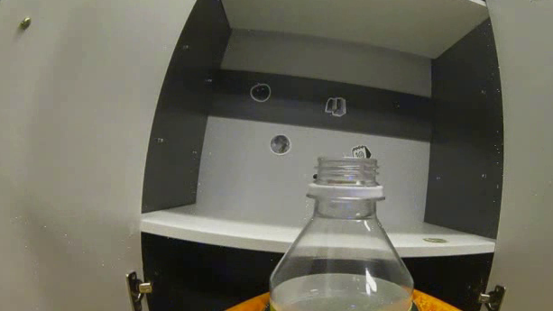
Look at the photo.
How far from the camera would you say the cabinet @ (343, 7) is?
Approximately 48.3 centimetres
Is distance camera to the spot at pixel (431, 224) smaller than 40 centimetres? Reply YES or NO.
NO
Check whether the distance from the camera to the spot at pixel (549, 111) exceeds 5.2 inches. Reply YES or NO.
YES
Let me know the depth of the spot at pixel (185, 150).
Approximately 48.8 centimetres
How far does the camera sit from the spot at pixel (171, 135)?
Approximately 41.2 centimetres
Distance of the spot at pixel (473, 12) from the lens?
Approximately 38.0 centimetres
